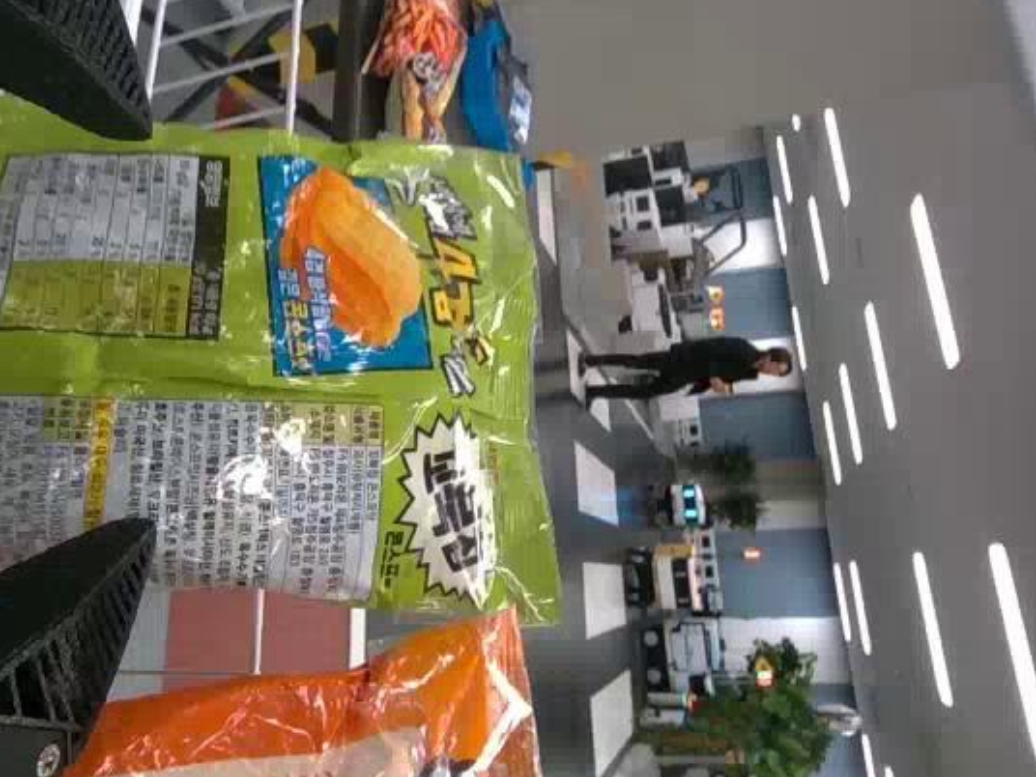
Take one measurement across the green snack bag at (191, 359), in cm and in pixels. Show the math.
True size ≈ 13.1 cm
Opposite edges: (179, 585), (205, 131)
Size in the image = √((205 − 179)² + (585 − 131)²) = 455 px
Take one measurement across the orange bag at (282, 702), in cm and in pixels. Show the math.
True size ≈ 10.3 cm
Opposite edges: (120, 702), (528, 702)
Size in the image = 528 − 120 = 408 px
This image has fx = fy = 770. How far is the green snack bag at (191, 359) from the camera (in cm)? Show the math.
Depth = focal length × true size ÷ size in the image = 770 × 13.1 ÷ 455 = 22.2 cm
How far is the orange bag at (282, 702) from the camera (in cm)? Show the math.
Depth = focal length × true size ÷ size in the image = 770 × 10.3 ÷ 408 = 19.4 cm
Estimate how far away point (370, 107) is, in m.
1.06
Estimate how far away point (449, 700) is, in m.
0.19
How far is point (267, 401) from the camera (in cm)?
21.1
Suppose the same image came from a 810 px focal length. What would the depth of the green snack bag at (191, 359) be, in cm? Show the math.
Depth = focal length × true size ÷ size in the image = 810 × 13.1 ÷ 455 = 23.3 cm
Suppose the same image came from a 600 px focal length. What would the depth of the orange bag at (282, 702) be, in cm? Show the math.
Depth = focal length × true size ÷ size in the image = 600 × 10.3 ÷ 408 = 15.1 cm
